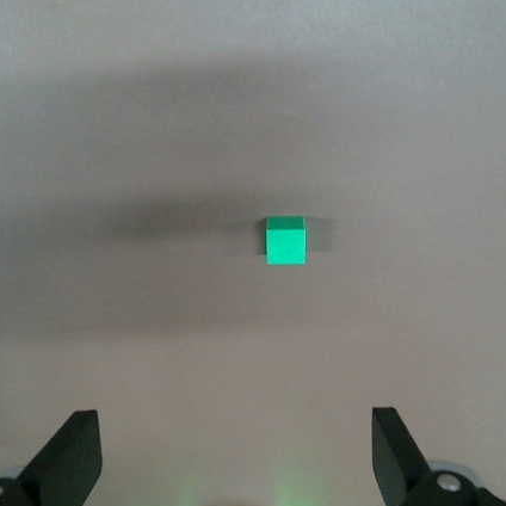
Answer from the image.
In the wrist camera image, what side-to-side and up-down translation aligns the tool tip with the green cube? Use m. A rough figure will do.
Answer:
right by 0.03, then up by 0.04
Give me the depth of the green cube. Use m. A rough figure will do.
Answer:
0.42
